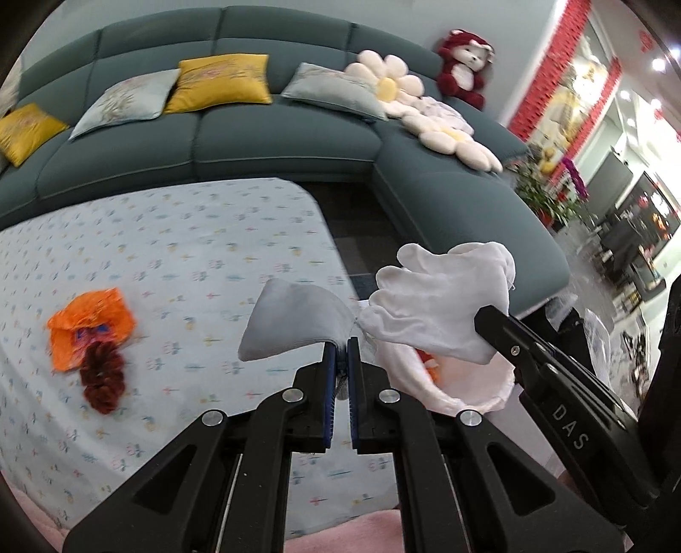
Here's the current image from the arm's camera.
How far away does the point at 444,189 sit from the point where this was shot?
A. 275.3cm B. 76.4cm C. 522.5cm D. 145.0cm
B

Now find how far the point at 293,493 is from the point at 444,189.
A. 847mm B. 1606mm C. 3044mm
A

